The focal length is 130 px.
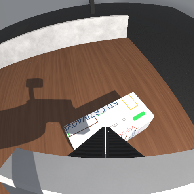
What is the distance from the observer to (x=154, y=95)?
0.382 m

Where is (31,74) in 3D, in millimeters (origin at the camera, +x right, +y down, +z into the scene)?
(-279, -94, 486)

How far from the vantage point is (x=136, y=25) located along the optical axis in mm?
2156

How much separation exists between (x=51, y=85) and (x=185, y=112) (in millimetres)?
466

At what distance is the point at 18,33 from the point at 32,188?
1731mm

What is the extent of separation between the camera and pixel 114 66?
18.76 inches

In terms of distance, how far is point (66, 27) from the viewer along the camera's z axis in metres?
0.543

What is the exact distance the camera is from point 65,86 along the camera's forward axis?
43.0cm

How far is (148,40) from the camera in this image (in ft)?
5.805

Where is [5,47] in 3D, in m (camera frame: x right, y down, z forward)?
(-0.487, -0.253, 0.512)

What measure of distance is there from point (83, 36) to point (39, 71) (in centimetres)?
29.2

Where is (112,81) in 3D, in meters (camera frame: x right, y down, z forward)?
(0.053, -0.053, 0.430)

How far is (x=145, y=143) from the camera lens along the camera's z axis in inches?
11.58

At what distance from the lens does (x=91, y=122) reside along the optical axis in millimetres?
267

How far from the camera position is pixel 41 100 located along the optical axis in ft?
1.316
